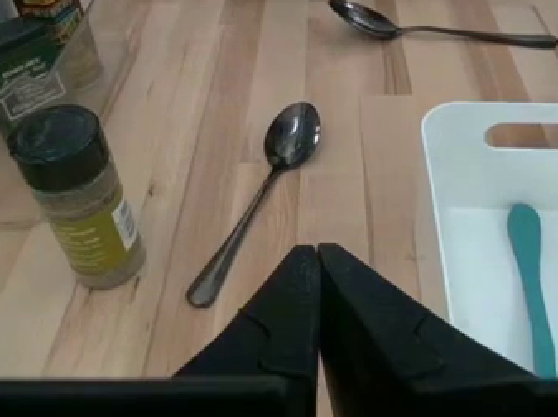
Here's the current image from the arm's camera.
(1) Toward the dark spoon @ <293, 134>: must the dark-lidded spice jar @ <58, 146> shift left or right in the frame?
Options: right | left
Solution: right
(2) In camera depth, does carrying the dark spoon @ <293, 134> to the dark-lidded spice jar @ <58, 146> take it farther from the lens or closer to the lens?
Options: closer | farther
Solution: closer
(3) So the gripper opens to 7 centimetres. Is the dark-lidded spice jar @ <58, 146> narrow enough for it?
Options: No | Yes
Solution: Yes
